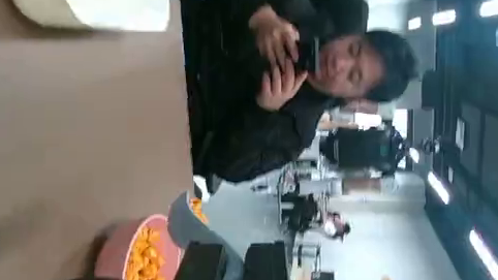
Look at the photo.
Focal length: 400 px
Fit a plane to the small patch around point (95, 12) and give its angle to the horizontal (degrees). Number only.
3

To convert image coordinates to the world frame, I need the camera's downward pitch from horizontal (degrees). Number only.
13

